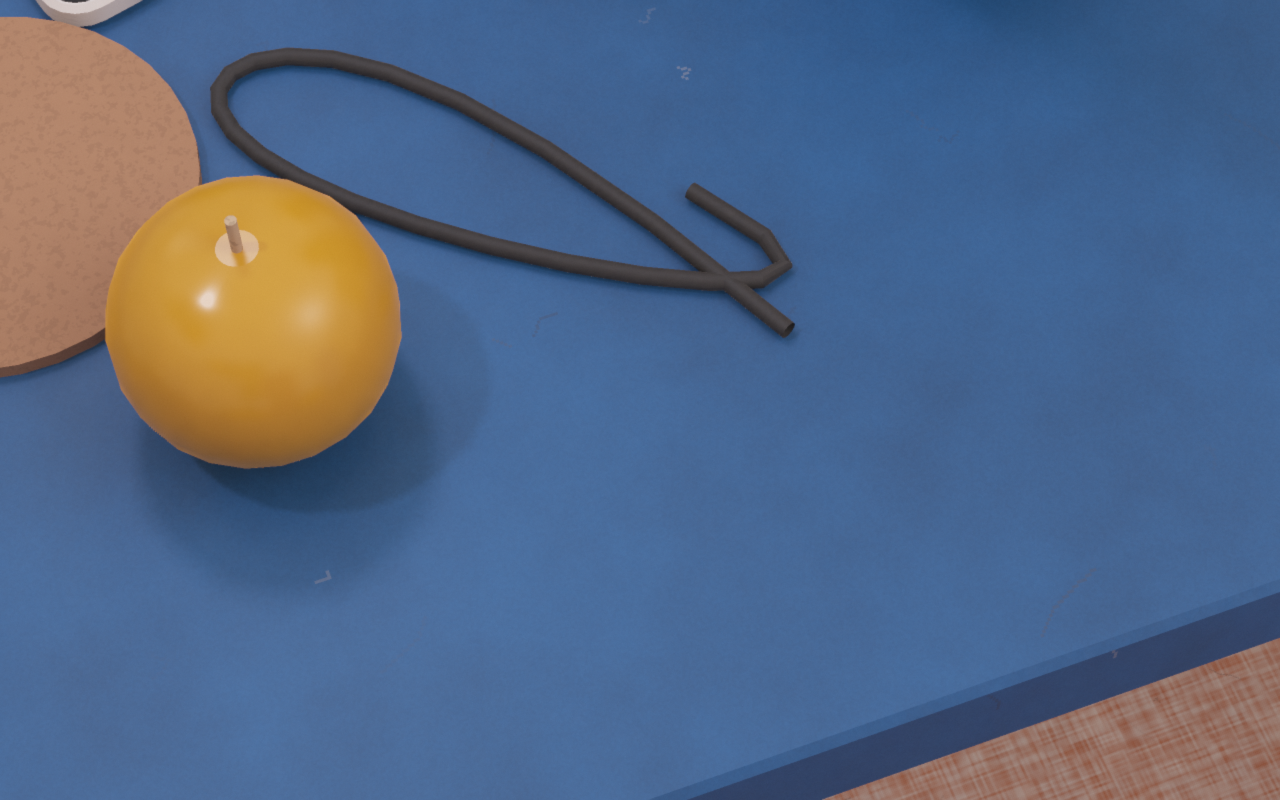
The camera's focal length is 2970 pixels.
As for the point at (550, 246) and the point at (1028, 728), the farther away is the point at (1028, 728).
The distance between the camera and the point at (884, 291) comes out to 66.6 cm.
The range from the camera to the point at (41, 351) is 65.6 cm.
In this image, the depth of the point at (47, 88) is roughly 69.2 cm.
